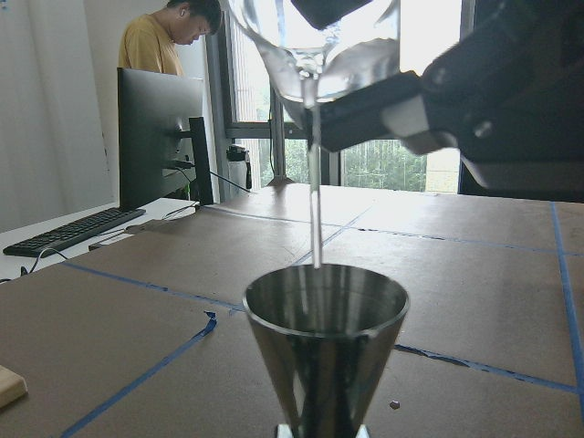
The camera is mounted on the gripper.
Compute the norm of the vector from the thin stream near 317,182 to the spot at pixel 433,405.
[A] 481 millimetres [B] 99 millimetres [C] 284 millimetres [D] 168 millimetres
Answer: [C] 284 millimetres
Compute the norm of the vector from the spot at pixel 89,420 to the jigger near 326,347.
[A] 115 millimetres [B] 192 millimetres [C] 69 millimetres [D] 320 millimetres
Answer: [D] 320 millimetres
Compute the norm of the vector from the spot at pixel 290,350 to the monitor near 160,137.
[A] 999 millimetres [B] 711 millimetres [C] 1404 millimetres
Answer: [A] 999 millimetres
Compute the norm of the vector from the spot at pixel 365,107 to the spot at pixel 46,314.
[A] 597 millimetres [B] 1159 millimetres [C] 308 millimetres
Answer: [A] 597 millimetres
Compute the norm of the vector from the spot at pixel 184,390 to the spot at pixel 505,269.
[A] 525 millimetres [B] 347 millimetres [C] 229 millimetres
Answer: [A] 525 millimetres
